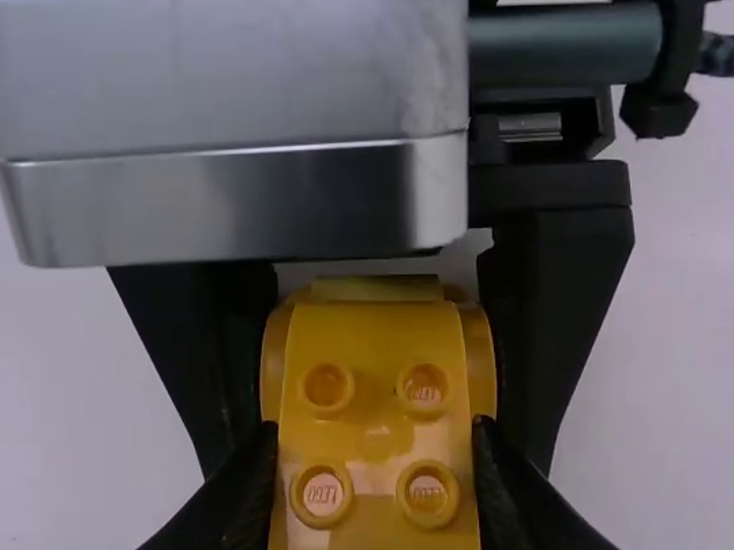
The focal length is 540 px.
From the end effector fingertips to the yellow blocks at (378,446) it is 0.012 metres.
